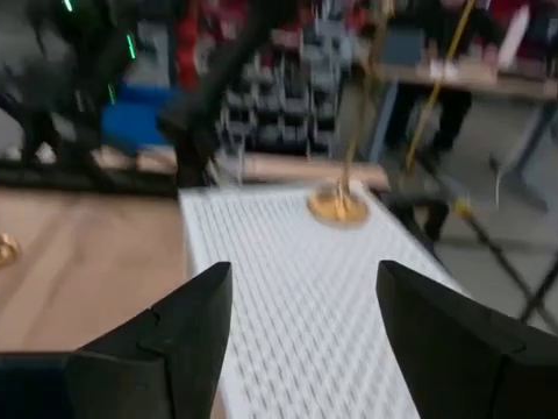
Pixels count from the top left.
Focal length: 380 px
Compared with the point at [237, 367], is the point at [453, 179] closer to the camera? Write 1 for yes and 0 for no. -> 0
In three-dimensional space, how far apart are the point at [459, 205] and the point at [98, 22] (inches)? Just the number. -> 100.5
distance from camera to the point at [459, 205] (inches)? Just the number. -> 99.6
